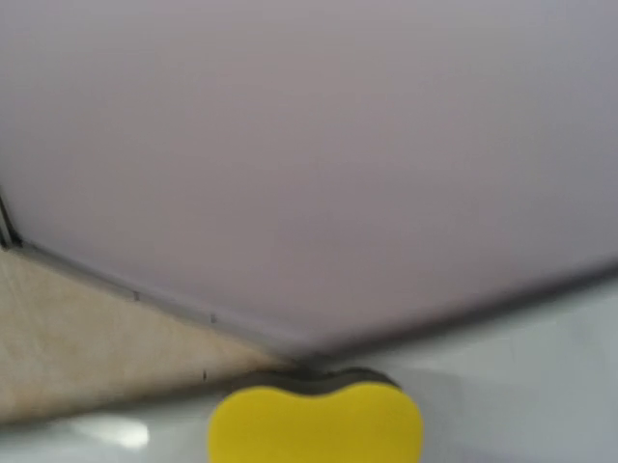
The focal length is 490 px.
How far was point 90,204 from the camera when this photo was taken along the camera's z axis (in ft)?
1.754

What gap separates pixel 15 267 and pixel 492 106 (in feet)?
1.919

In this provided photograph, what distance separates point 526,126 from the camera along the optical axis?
0.942 ft

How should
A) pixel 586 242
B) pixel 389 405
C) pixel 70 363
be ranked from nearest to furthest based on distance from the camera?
1. pixel 389 405
2. pixel 586 242
3. pixel 70 363

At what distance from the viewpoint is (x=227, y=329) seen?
0.488 metres

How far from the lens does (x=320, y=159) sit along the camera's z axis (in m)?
0.367

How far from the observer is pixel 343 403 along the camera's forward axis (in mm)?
79

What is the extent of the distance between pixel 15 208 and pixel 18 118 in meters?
0.169

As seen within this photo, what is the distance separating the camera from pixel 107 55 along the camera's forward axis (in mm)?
410

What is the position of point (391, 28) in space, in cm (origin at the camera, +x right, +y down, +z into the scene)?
(5.5, -12.8, 29.5)

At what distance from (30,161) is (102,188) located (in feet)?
0.433

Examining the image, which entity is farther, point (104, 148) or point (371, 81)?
point (104, 148)

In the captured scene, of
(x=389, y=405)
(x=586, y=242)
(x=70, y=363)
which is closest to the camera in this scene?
(x=389, y=405)

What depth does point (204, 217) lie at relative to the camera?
0.454 m

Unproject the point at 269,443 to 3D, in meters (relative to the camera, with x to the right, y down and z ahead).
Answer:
(-0.005, 0.034, 0.075)

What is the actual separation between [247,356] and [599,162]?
0.325 m

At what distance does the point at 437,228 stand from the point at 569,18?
166mm

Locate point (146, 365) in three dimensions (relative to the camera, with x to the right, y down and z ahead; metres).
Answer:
(-0.145, 0.123, 0.434)

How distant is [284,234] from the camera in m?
0.419

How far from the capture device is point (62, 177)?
1.752 ft

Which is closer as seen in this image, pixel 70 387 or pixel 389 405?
pixel 389 405

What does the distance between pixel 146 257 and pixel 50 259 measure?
187 mm

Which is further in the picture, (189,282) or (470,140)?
(189,282)
